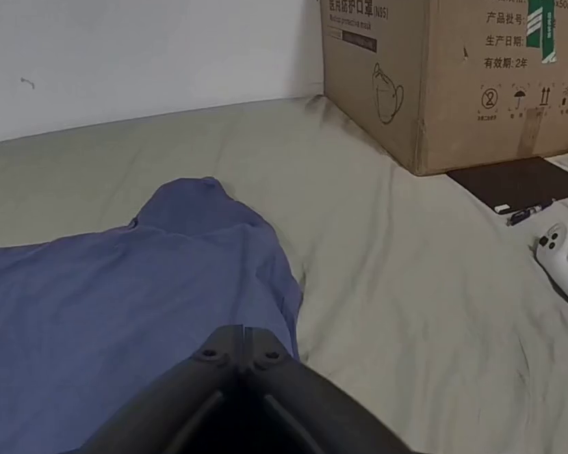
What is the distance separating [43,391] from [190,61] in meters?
0.974

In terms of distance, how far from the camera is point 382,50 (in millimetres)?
734

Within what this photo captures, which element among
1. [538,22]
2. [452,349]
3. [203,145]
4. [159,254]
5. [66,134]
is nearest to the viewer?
[452,349]

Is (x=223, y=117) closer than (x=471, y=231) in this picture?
No

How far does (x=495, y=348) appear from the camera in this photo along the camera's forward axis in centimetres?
37.5

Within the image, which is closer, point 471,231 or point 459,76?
point 471,231

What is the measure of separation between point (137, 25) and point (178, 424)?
3.733ft

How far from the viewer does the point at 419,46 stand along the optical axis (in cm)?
59.5

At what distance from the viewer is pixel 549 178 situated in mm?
667

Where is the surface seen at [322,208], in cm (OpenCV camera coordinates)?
(6.1, -2.8, 61.5)

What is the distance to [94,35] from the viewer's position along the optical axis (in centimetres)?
93.3

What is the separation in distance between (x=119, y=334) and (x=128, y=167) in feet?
1.548

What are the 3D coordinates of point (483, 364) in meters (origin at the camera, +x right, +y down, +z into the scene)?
(0.206, 0.146, 0.361)

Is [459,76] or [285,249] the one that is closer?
[285,249]

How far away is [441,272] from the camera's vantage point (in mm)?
480

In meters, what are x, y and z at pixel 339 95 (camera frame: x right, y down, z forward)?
(0.164, -0.368, 1.054)

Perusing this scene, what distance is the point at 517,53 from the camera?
0.601m

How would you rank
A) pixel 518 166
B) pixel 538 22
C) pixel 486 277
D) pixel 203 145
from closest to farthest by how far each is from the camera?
1. pixel 486 277
2. pixel 538 22
3. pixel 518 166
4. pixel 203 145

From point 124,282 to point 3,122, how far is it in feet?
3.118

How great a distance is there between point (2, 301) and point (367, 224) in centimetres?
53.1

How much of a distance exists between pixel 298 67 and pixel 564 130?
77.7 centimetres

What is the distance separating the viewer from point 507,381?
0.339 m

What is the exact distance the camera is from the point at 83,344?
387 millimetres
